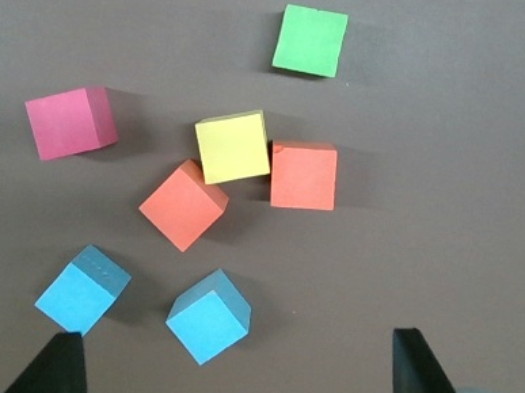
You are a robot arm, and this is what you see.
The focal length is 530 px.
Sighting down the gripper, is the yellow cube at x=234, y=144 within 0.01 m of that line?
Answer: No.
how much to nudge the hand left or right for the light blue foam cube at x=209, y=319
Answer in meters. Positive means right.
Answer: -0.051
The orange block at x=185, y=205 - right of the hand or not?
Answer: No.
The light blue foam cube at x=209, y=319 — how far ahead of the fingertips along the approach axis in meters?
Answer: 0.348
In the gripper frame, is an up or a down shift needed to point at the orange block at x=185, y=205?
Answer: down
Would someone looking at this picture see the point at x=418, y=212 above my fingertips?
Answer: Yes.
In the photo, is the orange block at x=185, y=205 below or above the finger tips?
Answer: Above.
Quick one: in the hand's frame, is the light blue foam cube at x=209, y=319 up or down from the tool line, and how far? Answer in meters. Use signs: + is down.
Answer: 0.156
